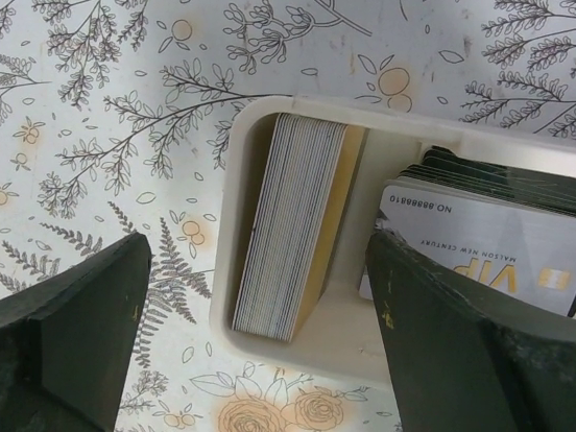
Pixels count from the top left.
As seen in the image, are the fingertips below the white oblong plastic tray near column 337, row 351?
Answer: No
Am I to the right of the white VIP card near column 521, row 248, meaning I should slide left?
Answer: No
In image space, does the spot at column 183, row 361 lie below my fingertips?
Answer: Yes
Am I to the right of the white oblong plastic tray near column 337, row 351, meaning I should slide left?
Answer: No
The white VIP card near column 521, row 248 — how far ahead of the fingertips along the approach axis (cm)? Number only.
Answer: 1.6
